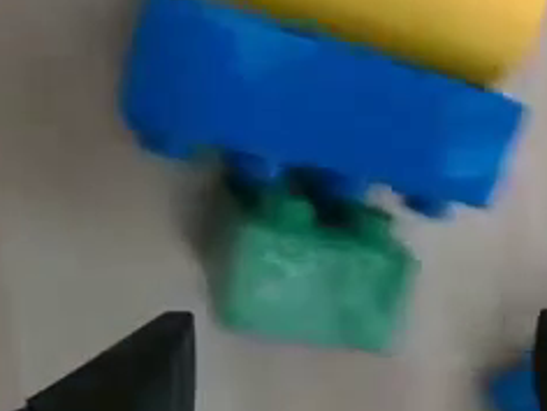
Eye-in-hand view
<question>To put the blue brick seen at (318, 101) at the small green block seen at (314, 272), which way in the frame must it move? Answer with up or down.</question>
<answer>Down.</answer>
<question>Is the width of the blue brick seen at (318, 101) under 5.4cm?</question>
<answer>Yes.</answer>
